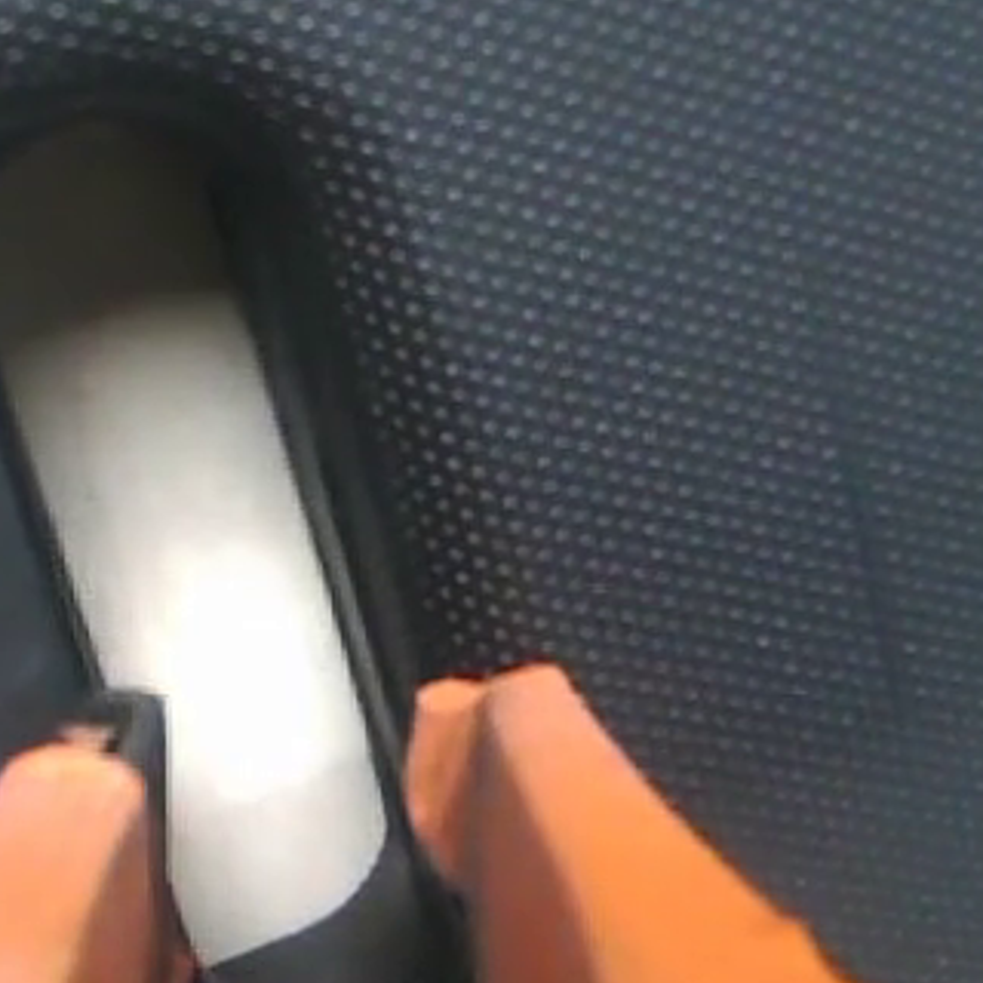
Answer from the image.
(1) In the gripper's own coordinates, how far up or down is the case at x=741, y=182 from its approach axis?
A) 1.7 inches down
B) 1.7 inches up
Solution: B
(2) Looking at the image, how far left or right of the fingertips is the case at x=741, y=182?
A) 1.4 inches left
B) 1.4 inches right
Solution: B
